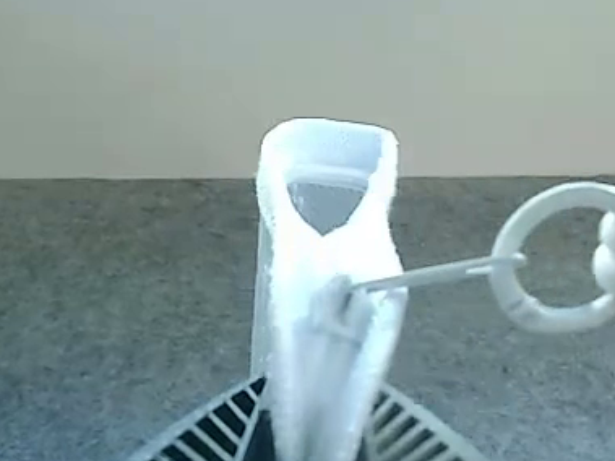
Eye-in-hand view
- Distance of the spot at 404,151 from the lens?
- Somewhere near 589 millimetres.
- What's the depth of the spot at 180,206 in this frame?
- Depth: 540 millimetres.
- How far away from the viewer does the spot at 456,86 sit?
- The spot at 456,86 sits about 562 millimetres away.
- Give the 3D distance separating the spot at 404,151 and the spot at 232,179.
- 138 millimetres or so.
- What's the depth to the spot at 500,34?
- It's about 542 millimetres away.
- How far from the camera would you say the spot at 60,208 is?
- 527 millimetres or so.
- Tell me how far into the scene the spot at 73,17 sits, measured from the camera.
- Roughly 523 millimetres from the viewpoint.
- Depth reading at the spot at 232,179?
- I'd say 579 millimetres.
